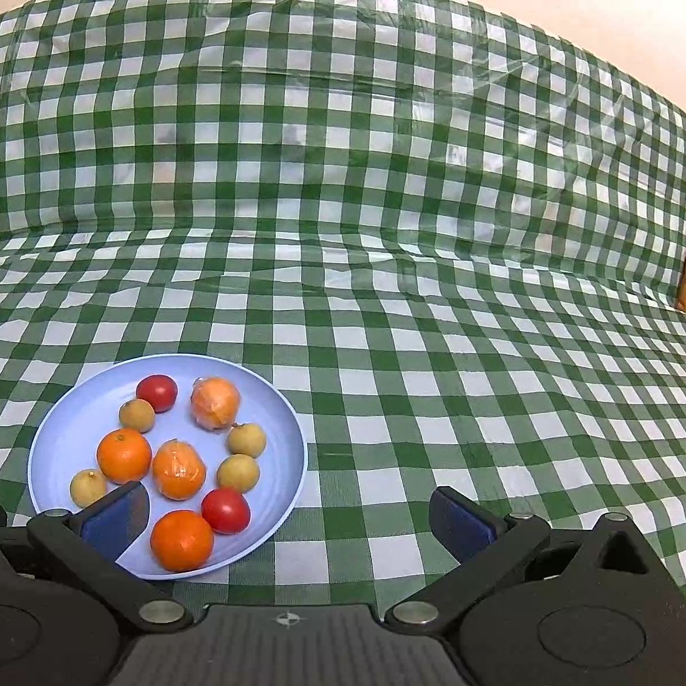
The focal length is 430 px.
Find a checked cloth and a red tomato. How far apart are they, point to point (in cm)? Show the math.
Checked cloth: pixel (429, 216), depth ≈ 60.3 cm
Red tomato: pixel (224, 508), depth ≈ 25.2 cm
Offset in the image plane ≈ 42.1 cm
Depth offset = 60.3 - 25.2 = 35.1 cm
Distance = √(offset in the image plane² + depth offset²) = √(42.1² + 35.1²) = 54.8 cm
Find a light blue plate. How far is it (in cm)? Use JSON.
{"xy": [74, 427], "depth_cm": 30.7}
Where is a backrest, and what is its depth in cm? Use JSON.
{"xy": [432, 128], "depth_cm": 52.5}
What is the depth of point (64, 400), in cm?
30.7
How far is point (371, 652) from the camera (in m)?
0.049
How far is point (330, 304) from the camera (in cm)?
47.2
